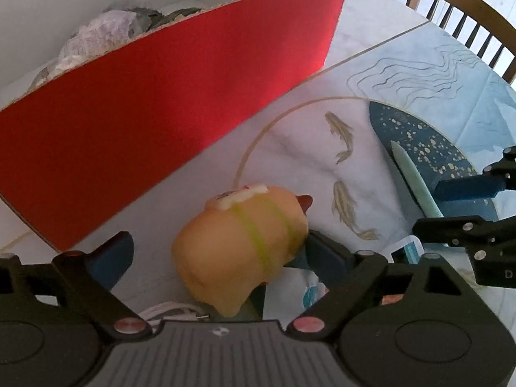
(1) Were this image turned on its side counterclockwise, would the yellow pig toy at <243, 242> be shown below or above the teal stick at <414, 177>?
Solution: below
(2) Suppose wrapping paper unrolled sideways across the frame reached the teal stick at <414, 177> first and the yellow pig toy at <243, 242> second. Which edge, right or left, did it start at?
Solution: right
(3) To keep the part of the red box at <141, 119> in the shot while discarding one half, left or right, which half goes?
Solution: right
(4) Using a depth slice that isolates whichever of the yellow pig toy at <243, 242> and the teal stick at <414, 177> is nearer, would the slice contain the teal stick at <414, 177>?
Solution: no
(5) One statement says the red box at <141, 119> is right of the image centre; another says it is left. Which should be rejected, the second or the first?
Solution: the first
